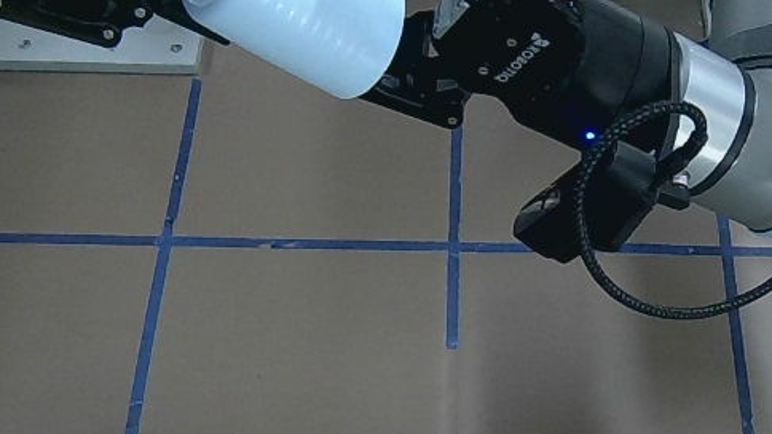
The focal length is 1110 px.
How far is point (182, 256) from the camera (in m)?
0.951
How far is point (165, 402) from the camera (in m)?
0.888
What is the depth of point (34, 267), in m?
0.942
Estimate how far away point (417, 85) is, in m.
0.582
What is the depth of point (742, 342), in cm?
93.4
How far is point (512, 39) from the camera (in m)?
0.524
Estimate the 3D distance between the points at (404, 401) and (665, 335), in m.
0.227
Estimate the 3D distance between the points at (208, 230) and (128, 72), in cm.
20.2
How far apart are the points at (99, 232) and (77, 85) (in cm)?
17.7
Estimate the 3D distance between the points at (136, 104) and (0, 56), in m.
0.137
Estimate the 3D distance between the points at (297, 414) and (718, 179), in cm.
44.1
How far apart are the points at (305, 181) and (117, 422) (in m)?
0.270
